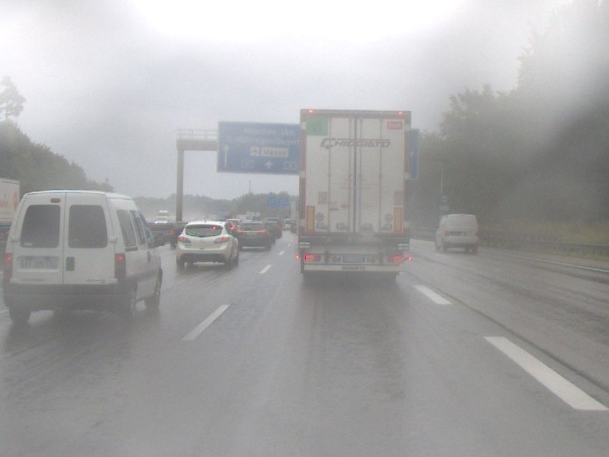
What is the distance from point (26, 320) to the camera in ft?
51.4

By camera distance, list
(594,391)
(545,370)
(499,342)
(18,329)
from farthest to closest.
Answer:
(18,329), (499,342), (545,370), (594,391)

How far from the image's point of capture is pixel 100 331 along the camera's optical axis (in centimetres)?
1556

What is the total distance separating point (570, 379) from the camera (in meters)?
10.8

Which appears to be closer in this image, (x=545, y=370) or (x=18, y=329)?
(x=545, y=370)

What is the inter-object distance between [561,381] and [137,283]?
24.9 ft

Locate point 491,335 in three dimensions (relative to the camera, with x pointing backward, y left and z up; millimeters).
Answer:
(-14960, -2545, -1393)

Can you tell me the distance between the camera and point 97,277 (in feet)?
51.0

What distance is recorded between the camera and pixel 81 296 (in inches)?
611

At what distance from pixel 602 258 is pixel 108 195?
42833 millimetres

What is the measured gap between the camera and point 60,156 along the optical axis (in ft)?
51.4

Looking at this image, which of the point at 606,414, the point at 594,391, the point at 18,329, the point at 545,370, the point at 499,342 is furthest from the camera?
the point at 18,329

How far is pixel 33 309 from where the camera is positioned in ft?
51.0

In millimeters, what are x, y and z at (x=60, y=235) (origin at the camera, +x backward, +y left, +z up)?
(-15556, 3375, -96)

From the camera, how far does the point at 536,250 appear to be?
229 ft

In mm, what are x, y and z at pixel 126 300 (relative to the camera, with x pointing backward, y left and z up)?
(-15579, 2469, -957)

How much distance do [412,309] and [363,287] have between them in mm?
1237

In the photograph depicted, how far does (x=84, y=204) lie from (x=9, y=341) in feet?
6.79

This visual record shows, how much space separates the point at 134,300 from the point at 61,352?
121cm

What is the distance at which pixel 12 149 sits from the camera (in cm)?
1558

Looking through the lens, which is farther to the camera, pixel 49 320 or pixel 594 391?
pixel 49 320

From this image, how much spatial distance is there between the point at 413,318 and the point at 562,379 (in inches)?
580

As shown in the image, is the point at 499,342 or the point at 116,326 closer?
the point at 499,342
